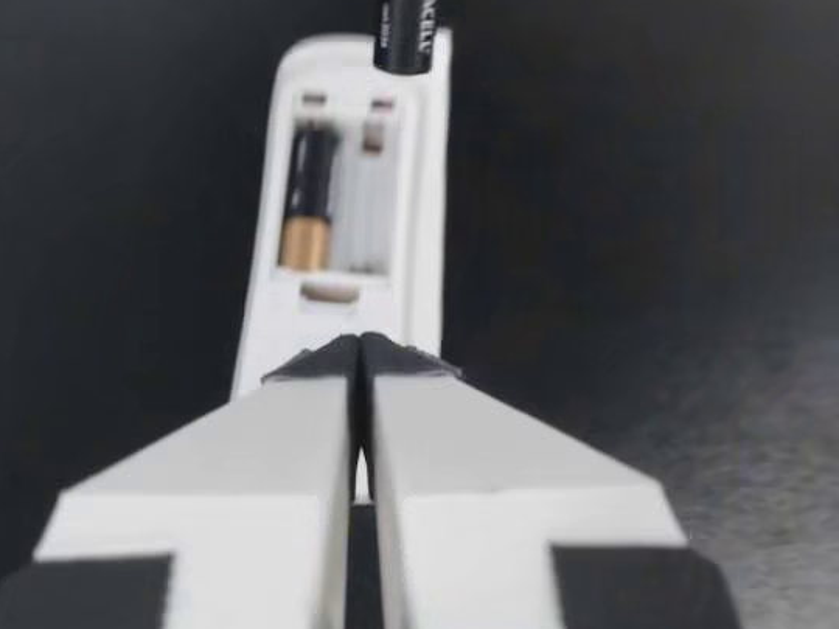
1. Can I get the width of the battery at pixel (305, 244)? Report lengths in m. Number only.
0.013
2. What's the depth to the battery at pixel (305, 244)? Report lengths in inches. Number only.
11.0
